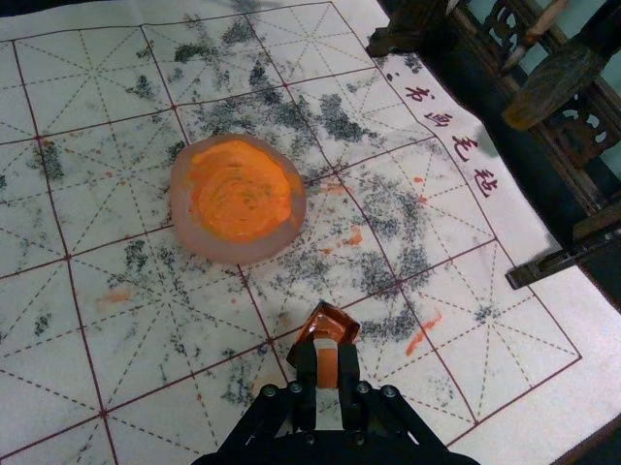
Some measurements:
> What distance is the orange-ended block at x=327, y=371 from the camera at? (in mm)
About 149 mm
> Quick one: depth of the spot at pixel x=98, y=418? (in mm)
About 205 mm
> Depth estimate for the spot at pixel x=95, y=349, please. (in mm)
About 219 mm
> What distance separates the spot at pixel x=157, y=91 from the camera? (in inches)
About 12.1 in
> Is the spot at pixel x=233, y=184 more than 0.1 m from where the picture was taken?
Yes
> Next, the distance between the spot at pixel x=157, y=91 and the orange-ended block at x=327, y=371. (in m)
About 0.266 m
